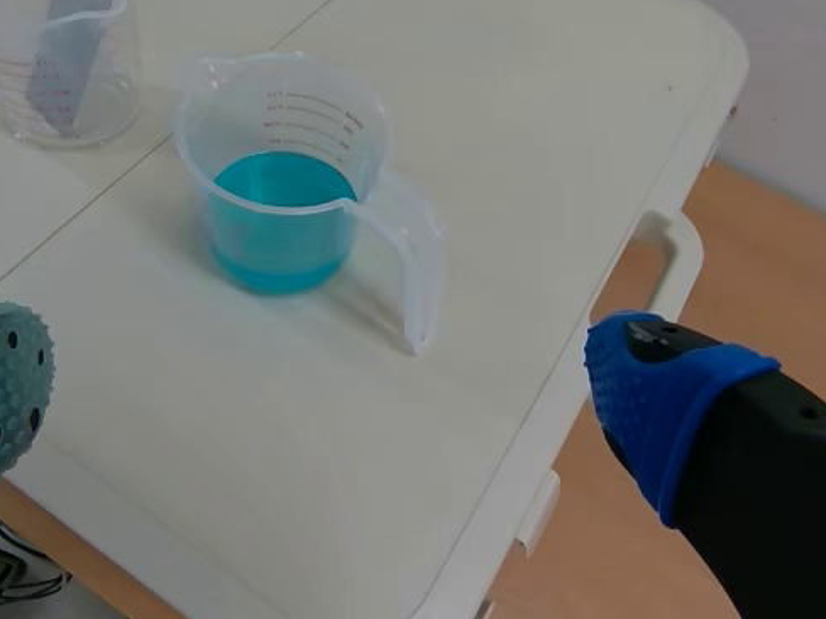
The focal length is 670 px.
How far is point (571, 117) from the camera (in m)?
0.439
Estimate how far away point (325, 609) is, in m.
0.273
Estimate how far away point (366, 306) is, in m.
0.345
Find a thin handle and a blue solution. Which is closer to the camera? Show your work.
Thin handle: pixel (672, 235), depth ~ 42.4 cm
Blue solution: pixel (271, 252), depth ~ 30.7 cm
Compare the depths: 30.7 < 42.4
Closer to the camera: blue solution
